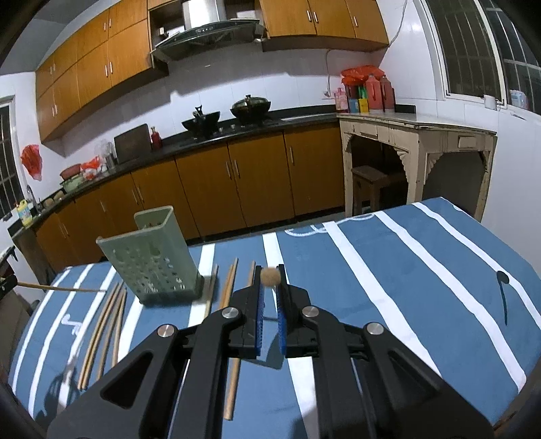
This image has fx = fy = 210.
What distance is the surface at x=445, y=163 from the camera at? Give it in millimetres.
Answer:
About 1040mm
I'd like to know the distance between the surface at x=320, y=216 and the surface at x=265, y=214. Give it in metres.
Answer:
About 0.444m
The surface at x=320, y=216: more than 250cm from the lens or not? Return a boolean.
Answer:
False
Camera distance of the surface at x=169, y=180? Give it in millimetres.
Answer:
About 1345mm
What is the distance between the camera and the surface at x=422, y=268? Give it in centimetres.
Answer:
About 27.2cm
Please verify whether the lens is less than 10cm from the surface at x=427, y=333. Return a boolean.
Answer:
False
